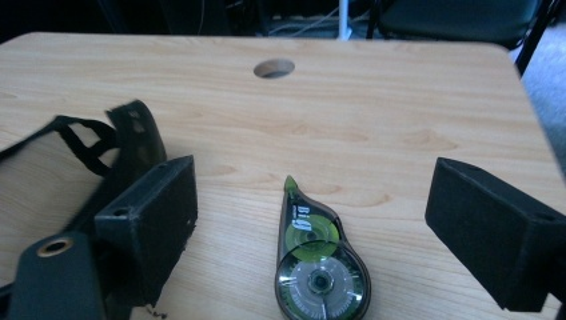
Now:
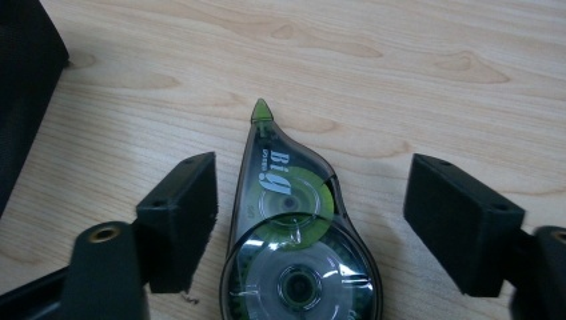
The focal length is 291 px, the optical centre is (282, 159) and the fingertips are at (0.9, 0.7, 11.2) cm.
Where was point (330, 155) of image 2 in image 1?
[336, 207]
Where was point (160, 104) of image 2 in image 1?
[225, 184]
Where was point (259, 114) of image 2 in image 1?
[288, 184]
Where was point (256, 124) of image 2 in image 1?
[288, 191]
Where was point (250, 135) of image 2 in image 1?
[284, 198]
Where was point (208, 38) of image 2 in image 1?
[251, 139]
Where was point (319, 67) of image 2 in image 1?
[325, 151]
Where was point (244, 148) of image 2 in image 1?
[281, 207]
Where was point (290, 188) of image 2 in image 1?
[311, 227]
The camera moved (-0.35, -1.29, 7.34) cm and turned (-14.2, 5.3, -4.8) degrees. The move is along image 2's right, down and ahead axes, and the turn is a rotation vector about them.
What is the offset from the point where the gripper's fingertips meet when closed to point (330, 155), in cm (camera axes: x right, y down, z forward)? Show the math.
Match in image 1: (336, 207)
Lens distortion: small
With the camera's turn undone = (336, 207) rotated by (14.2, -5.3, 4.8) degrees = (307, 137)
Disparity in x = 307 - 330 = -23 px
Pixels from centre = 307 - 282 = 25 px
Depth = (focal length × move right - pixels from centre × move ahead) / disparity = (291 × (-0.35) - 25 × 7.34) / (-23) = (-101.85 - 183.5) / (-23) = -285.35 / (-23) = 12.4 cm
Right of the camera = (x - centre x) × depth / focal length = (330 - 282) × 12.4 / 291 = 2.0 cm
Down from the camera = (y - centre y) × depth / focal length = (155 - 159) × 12.4 / 291 = -0.2 cm
From the fingertips = (right, down, depth) - fingertips = (2.0, -0.2, 12.4) - (0.9, 0.7, 11.2) = (1.1, -0.9, 1.2) cm
Between the fingers? maybe
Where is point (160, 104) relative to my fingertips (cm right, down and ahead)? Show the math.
Match in image 1: (225, 184)
Lens distortion: small
With the camera's turn undone = (225, 184) rotated by (14.2, -5.3, 4.8) degrees = (197, 105)
Disparity in x = 197 - 160 = 37 px
Pixels from centre = 197 - 282 = -85 px
Depth = (focal length × move right - pixels from centre × move ahead) / disparity = (291 × (-0.35) - (-85) × 7.34) / 37 = (-101.85 - (-623.9)) / 37 = 522.05 / 37 = 14.1 cm
Right of the camera = (x - centre x) × depth / focal length = (160 - 282) × 14.1 / 291 = -5.9 cm
Down from the camera = (y - centre y) × depth / focal length = (104 - 159) × 14.1 / 291 = -2.7 cm
From the fingertips = (right, down, depth) - fingertips = (-5.9, -2.7, 14.1) - (0.9, 0.7, 11.2) = (-6.8, -3.4, 2.9) cm
Between the fingers? no
